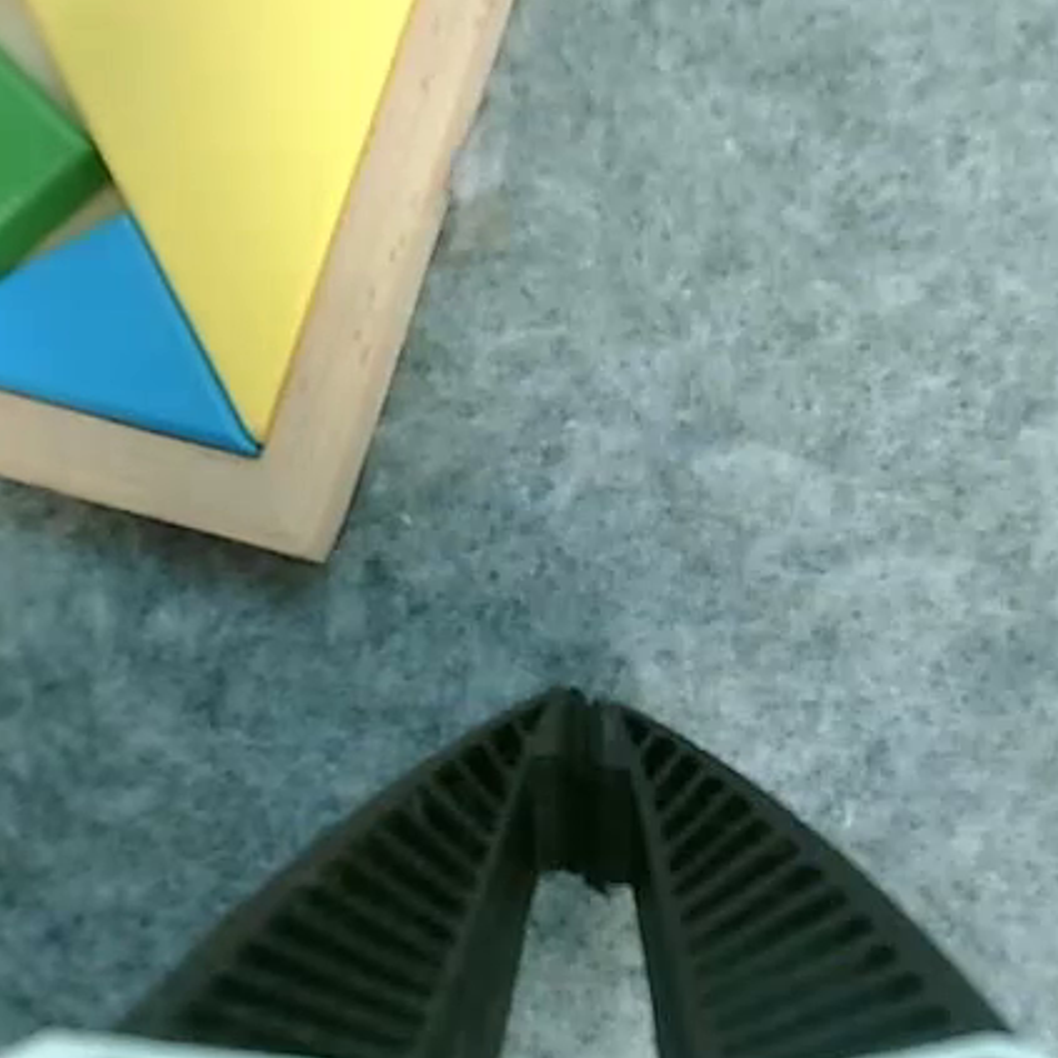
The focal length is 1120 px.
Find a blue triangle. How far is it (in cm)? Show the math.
Location: (83, 328)
Endpoints: (66, 407), (117, 219)
Size in the image = sqrt((117 - 66)^2 + (407 - 219)^2) = 195 px
Actual size: about 2.3 cm
Distance from the camera = focal length * actual size / size in the image = 1120 * 2.3 / 195 = 13.2 cm
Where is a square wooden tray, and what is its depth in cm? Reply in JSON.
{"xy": [283, 498], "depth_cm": 12.8}
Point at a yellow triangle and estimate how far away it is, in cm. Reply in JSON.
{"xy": [221, 41], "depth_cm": 13.5}
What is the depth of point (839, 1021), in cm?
8.2
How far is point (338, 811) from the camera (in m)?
0.129
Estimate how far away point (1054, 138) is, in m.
0.145
